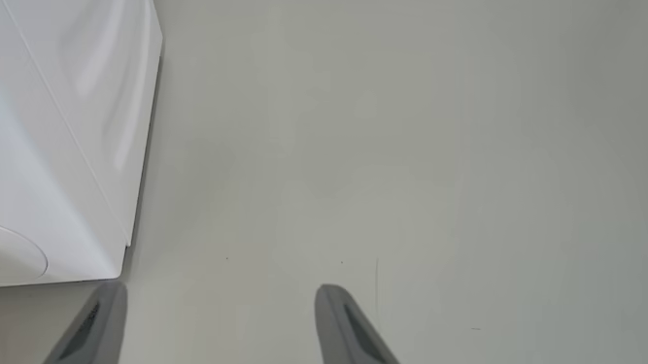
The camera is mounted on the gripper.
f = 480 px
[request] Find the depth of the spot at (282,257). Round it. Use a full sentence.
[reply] The camera sees the spot at (282,257) at a depth of 42 centimetres.
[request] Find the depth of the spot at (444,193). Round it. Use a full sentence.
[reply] The camera sees the spot at (444,193) at a depth of 47 centimetres.
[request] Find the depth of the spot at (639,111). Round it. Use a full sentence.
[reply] The camera sees the spot at (639,111) at a depth of 53 centimetres.
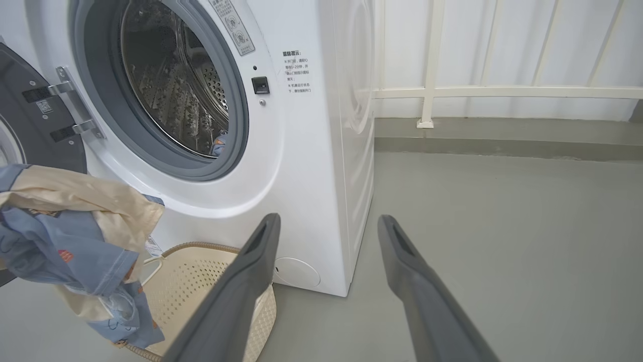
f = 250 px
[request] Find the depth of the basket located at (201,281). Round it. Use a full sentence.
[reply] The camera sees the basket located at (201,281) at a depth of 58 centimetres.
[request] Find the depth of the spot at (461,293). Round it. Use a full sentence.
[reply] The camera sees the spot at (461,293) at a depth of 49 centimetres.
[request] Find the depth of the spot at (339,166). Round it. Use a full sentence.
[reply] The camera sees the spot at (339,166) at a depth of 36 centimetres.
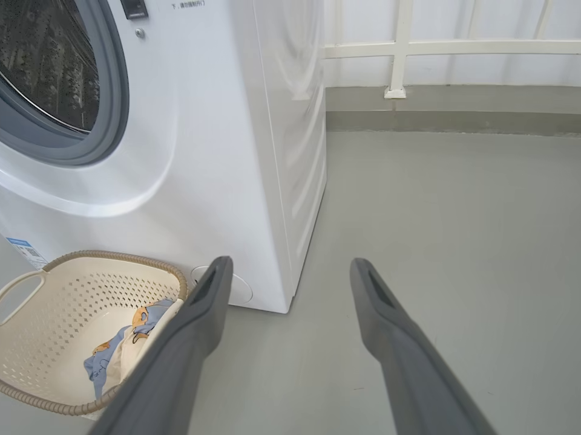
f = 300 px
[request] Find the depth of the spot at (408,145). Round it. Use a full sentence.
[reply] The camera sees the spot at (408,145) at a depth of 85 centimetres.
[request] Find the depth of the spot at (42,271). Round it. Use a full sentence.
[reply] The camera sees the spot at (42,271) at a depth of 45 centimetres.
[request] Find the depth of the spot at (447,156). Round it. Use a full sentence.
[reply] The camera sees the spot at (447,156) at a depth of 79 centimetres.
